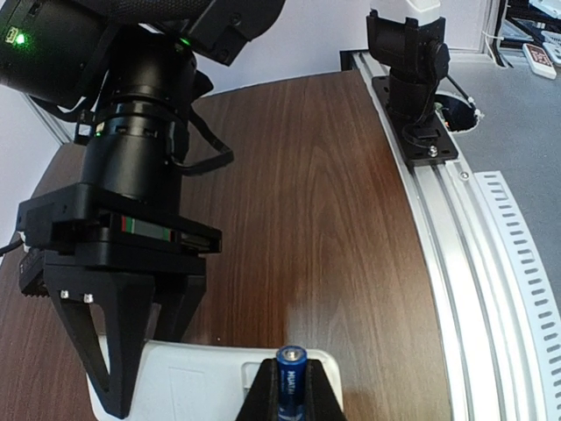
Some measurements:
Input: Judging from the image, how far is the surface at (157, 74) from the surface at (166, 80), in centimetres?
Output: The distance is about 0.6 cm.
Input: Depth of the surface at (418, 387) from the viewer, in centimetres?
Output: 19.5 cm from the camera.
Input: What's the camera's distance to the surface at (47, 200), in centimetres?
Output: 8.7 cm, roughly.
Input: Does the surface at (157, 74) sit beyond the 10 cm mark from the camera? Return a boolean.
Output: True
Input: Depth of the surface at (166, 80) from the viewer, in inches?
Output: 5.2 in from the camera.
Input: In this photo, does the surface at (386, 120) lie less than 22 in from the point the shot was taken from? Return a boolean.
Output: True
